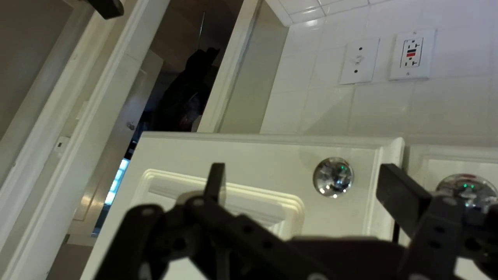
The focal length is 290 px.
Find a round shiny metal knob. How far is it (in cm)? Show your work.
Position in the image: (332, 174)
Edge pixels: (316, 189), (349, 164)
Span in the image = √((349 − 316)² + (189 − 164)²) = 41 px
Real span ≈ 3.1 cm
Distance = focal length × real span / span in the image = 290 × 3.1 / 41 = 21.9 cm
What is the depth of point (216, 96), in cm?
90.2
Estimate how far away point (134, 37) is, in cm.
162.9
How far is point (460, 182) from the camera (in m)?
0.175
